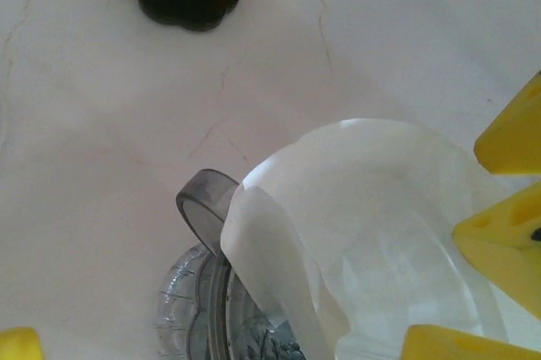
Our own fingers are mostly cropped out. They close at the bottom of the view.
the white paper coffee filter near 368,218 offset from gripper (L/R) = Right 5.2 centimetres.
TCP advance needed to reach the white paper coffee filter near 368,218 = 5.5 centimetres.
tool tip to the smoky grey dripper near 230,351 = 1.6 centimetres.
